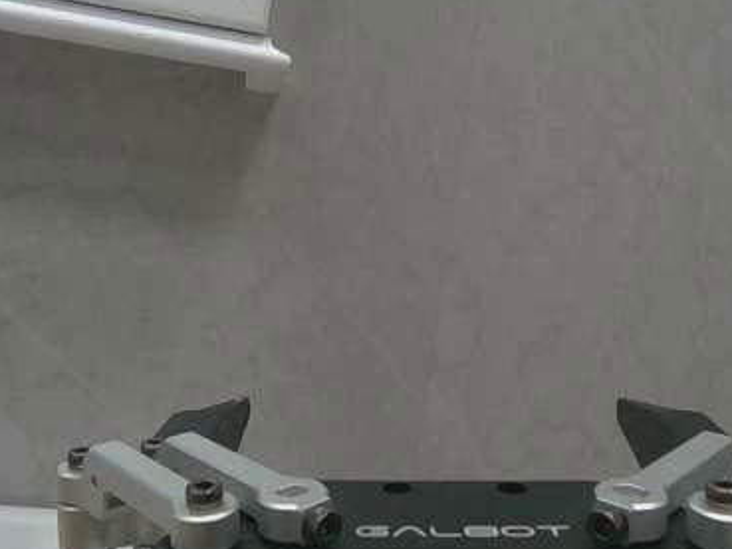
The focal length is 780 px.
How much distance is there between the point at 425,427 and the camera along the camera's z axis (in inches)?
26.85

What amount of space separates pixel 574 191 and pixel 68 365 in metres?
0.441

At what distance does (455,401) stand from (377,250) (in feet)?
0.496

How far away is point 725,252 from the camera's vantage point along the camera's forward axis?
0.675 metres

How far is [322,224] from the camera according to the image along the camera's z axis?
641mm

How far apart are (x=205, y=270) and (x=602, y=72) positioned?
370 millimetres

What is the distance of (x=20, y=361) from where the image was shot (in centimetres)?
62.2

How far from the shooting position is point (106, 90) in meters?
0.598

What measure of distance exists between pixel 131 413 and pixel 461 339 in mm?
280

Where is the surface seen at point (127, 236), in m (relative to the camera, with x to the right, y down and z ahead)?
(-0.188, -0.030, 0.620)

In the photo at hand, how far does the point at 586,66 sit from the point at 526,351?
0.251 m

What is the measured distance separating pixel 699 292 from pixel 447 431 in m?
0.257

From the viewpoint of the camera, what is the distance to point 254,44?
514 millimetres

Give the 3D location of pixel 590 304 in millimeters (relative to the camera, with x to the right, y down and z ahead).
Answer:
(197, 26, 676)

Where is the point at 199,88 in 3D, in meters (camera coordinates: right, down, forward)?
(-0.131, -0.147, 0.608)

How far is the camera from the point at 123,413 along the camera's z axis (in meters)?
0.643

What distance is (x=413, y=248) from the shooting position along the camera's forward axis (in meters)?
0.654

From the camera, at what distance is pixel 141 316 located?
2.073 ft
